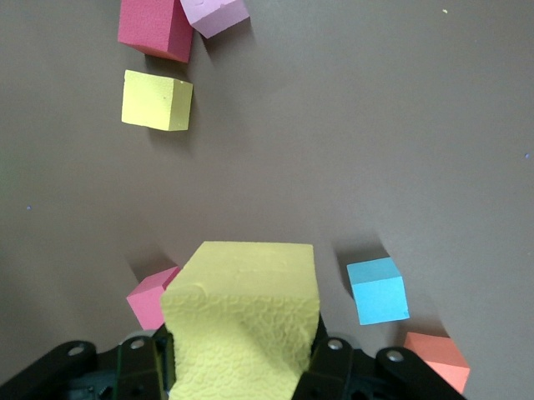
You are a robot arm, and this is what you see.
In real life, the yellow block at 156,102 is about 3.1 inches long.
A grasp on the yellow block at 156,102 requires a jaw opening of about 2.2 inches.
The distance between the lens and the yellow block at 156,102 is 14.4 inches.
